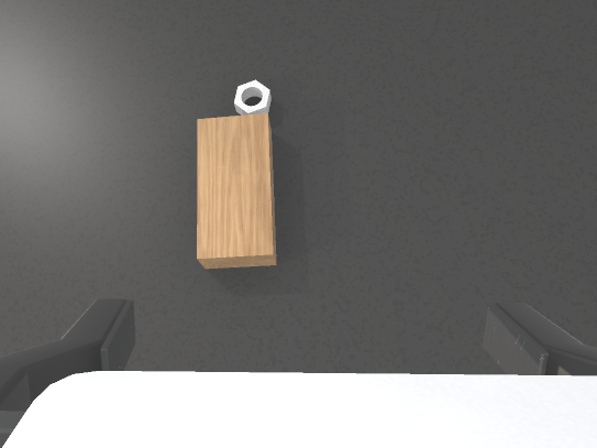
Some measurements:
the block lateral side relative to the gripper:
Left.
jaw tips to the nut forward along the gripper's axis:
202 mm.
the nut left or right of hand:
Left.
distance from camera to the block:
298 mm.
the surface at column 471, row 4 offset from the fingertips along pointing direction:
221 mm.
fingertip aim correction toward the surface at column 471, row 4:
Right 116 mm, up 107 mm.
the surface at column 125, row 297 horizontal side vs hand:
Left.
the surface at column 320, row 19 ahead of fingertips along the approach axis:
230 mm.
